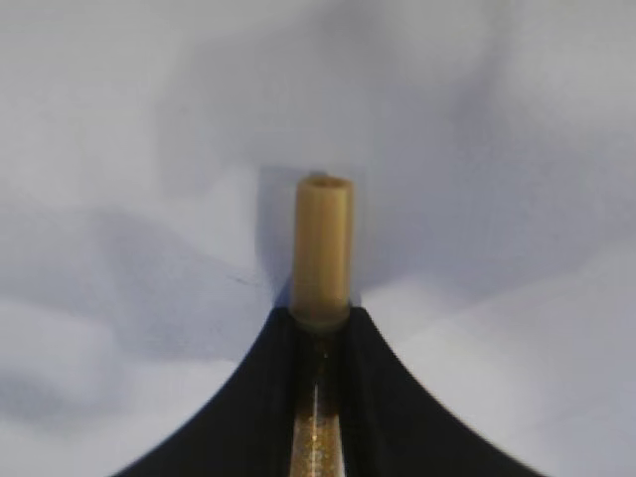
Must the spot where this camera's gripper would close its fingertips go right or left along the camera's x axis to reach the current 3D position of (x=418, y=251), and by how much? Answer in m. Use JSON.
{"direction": "right", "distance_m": 0.025}

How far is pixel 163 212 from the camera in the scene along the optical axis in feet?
0.36

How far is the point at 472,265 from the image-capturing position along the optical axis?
118 millimetres

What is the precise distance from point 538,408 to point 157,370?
0.334 ft

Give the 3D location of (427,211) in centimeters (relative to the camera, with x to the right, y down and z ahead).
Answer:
(2.5, -0.2, 11.3)

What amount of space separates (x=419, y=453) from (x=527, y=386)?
0.264 feet

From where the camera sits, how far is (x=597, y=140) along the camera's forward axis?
4.29 inches

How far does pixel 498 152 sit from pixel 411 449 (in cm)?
6.9

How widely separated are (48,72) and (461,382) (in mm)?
122

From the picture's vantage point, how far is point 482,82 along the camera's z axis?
104mm

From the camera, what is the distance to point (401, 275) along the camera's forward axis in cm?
11.8

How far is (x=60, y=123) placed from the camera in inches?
4.07

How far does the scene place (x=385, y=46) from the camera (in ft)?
0.33

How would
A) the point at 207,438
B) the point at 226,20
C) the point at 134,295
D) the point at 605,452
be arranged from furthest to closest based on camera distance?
the point at 605,452 > the point at 134,295 > the point at 226,20 > the point at 207,438

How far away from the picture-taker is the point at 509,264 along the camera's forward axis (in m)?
0.12

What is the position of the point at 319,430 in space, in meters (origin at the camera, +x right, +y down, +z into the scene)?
(0.000, 0.046, 0.107)

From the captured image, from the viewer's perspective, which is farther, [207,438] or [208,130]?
[208,130]

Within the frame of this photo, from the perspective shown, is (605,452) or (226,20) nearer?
(226,20)

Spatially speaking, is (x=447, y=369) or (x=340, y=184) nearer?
(x=340, y=184)

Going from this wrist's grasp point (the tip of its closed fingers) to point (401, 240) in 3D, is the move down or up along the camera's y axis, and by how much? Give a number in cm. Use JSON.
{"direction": "up", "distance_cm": 2.0}

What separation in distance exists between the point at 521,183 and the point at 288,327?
6.2 cm

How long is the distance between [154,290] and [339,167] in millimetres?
53

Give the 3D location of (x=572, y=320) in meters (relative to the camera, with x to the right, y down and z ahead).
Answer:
(0.064, 0.026, 0.124)

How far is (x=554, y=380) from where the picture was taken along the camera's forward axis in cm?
13.0

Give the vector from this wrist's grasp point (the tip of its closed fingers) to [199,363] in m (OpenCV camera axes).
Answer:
(-0.030, 0.011, 0.004)

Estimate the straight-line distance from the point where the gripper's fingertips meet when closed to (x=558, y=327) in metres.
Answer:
0.06

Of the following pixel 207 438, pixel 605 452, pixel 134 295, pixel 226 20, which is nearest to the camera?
pixel 207 438
